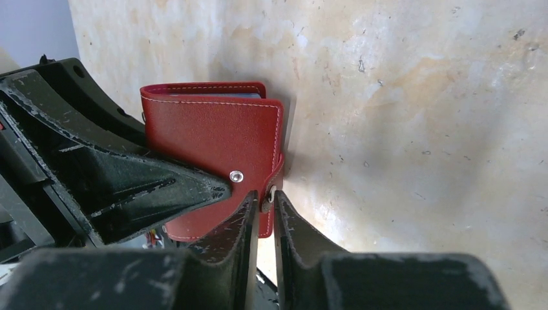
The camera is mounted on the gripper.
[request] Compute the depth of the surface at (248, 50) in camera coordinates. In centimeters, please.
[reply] ~18 centimetres.
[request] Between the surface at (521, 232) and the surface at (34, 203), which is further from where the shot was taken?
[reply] The surface at (34, 203).
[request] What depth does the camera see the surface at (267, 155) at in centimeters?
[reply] ~16 centimetres.
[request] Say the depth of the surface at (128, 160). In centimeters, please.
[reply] ~15 centimetres.
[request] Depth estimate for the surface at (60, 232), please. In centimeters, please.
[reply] ~15 centimetres.
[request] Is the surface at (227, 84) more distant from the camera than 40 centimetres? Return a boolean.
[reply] False
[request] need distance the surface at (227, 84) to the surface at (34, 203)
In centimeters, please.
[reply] ~12 centimetres.
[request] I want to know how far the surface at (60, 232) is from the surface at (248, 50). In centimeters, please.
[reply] ~15 centimetres.
